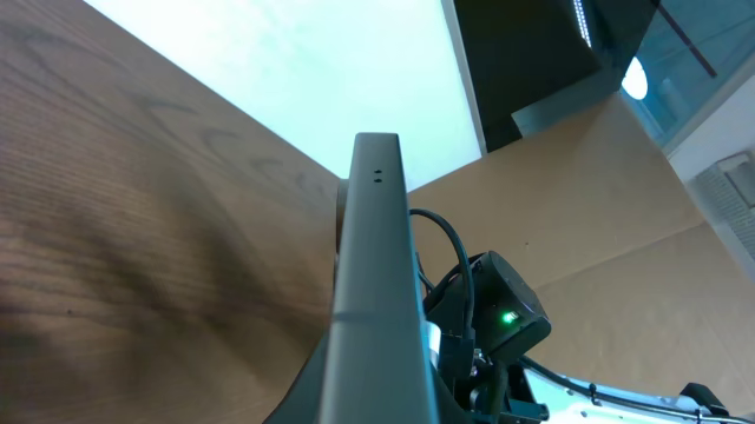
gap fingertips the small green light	17.7 cm.
